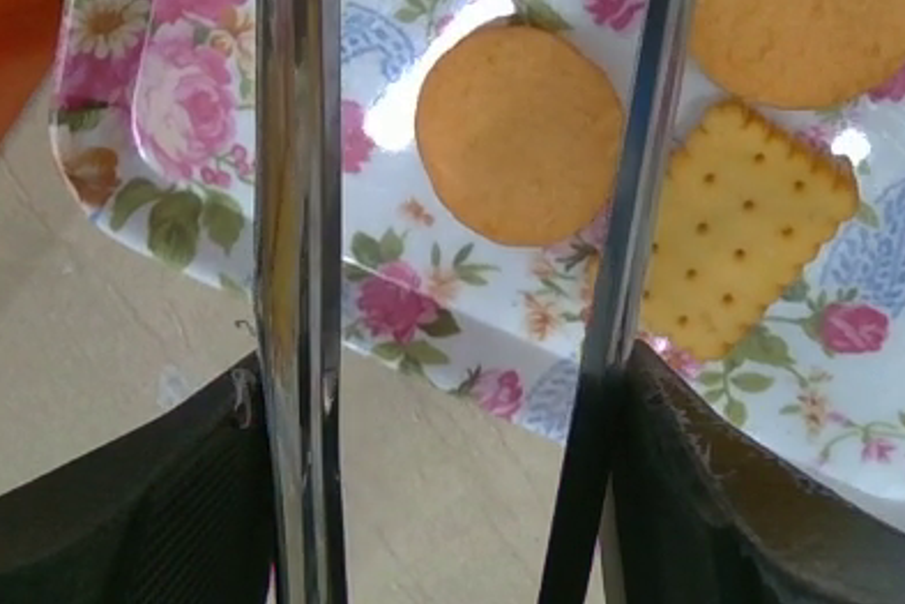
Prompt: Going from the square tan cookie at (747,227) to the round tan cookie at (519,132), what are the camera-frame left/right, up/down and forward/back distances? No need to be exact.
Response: Left by 0.04 m, up by 0.02 m and forward by 0.00 m.

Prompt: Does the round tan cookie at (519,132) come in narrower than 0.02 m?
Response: No.

